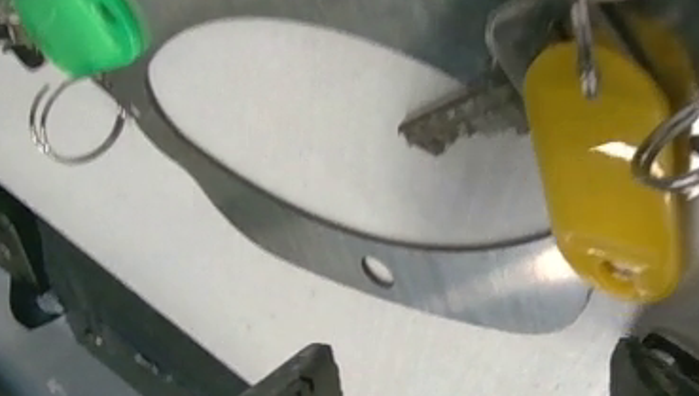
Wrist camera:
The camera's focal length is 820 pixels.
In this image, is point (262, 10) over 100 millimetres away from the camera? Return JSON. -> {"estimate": true}
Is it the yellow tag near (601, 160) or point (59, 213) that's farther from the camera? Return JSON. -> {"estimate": "point (59, 213)"}
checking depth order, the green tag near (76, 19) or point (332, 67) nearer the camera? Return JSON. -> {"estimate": "point (332, 67)"}
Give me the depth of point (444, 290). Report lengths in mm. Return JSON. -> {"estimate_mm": 172}
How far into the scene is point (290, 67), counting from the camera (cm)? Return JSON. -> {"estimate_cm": 15.9}
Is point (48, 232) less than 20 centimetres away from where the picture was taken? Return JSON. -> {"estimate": false}
